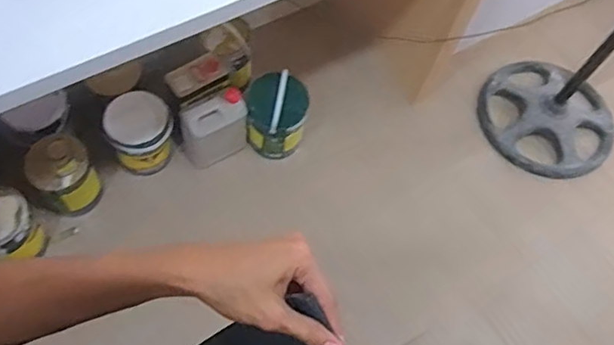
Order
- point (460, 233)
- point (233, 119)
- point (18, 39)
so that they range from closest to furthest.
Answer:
point (18, 39) → point (233, 119) → point (460, 233)

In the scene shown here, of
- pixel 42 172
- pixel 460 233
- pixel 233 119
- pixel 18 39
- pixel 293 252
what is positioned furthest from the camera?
pixel 460 233

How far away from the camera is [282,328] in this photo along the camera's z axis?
0.437m

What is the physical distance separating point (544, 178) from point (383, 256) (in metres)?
0.496

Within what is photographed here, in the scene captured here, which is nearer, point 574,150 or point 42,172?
point 42,172

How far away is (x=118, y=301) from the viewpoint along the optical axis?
44.6cm

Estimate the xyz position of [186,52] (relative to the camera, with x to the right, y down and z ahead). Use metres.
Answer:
(-0.323, -0.322, 1.496)

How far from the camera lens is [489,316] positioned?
1576 mm

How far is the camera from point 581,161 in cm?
173.0

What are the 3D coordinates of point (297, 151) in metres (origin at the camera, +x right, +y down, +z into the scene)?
(-0.029, -0.063, 1.707)

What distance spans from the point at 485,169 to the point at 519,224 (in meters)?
0.172

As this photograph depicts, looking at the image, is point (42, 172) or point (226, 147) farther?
point (226, 147)

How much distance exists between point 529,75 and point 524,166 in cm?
30.8

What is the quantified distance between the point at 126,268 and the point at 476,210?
1363mm

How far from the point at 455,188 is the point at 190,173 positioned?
76.0 centimetres

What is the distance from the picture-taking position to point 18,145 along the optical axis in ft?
4.644

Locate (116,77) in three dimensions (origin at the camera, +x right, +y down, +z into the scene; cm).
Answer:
(-50.5, -25.1, 146.2)

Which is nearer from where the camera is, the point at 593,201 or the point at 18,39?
the point at 18,39

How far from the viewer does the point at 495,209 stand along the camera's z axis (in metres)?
1.644

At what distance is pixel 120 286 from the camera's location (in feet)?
1.428

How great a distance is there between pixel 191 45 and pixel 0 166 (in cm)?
58.2

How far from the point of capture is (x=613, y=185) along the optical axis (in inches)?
65.74

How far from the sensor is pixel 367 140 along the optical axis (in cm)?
170.3
